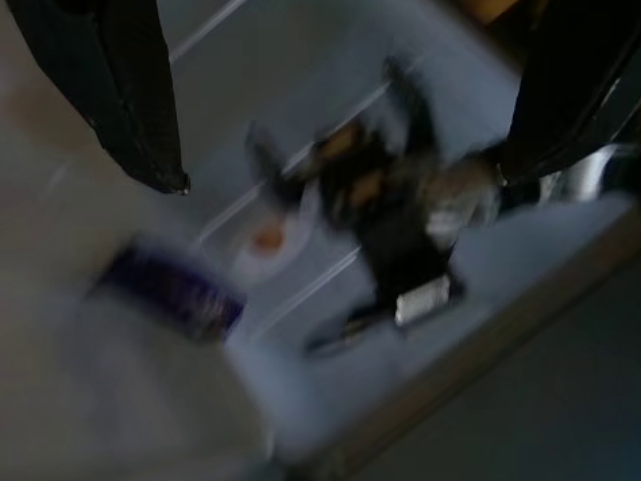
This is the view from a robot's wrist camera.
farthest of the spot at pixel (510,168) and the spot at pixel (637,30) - the spot at pixel (510,168)
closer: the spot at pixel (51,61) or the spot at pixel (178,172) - the spot at pixel (51,61)
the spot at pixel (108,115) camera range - 0.079 m
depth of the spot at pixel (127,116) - 0.080 m
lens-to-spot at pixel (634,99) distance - 0.081 m
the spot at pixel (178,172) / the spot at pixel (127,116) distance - 0.027 m
